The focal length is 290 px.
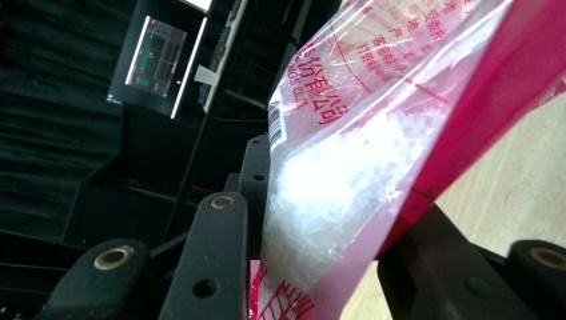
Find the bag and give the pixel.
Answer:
(374, 134)

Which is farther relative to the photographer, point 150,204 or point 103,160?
point 103,160

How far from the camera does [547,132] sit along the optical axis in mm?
179

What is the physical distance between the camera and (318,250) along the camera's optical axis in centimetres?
6.7

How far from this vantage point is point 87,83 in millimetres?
1679

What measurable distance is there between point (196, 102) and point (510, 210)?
57.94 inches

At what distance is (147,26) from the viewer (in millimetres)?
1354

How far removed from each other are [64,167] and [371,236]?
2.16 meters

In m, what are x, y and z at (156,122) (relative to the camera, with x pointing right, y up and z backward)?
(-0.661, 0.199, -1.530)

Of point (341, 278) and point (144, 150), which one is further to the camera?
point (144, 150)

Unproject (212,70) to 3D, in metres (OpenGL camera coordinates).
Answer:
(-0.309, 0.404, -1.302)

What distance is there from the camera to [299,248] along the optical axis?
0.233 ft

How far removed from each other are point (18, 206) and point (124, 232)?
0.93 metres

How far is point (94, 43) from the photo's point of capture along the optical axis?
5.383 feet

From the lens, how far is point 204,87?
138.4 centimetres

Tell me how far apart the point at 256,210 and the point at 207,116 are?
110.1 cm

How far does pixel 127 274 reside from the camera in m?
0.06
